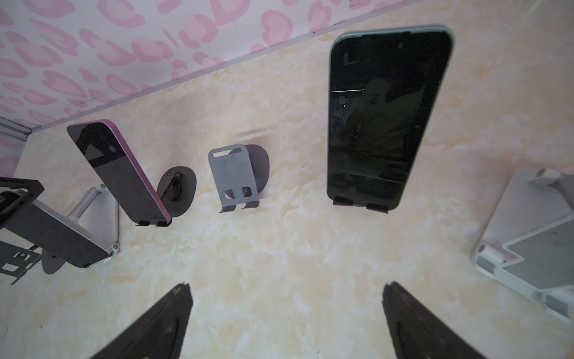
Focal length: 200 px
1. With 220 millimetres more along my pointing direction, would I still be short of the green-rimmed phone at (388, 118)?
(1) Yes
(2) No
2
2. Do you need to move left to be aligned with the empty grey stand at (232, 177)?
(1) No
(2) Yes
2
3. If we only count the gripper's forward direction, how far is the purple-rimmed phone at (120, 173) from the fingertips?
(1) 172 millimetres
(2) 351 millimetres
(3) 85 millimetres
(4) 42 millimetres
1
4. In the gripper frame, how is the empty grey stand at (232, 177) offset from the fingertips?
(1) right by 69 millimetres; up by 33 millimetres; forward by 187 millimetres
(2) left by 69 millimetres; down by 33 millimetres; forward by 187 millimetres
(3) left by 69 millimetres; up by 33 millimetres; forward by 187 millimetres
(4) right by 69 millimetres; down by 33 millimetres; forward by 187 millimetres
2
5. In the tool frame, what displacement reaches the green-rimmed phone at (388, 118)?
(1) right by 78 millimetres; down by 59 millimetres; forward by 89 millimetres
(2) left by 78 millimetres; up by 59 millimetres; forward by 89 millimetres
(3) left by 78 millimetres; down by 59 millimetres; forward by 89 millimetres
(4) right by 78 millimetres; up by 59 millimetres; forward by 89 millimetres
4
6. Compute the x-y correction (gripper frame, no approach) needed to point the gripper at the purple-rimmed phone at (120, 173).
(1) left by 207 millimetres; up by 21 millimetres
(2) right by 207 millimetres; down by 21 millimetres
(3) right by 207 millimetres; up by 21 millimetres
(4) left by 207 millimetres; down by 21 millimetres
4
